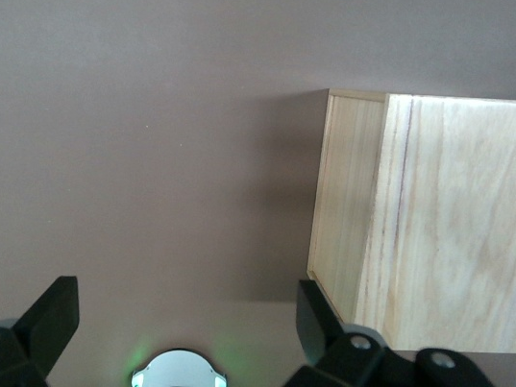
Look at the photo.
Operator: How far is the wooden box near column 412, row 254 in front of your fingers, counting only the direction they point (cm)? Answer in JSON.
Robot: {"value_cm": 30.4}
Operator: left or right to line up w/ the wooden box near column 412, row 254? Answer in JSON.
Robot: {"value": "right"}
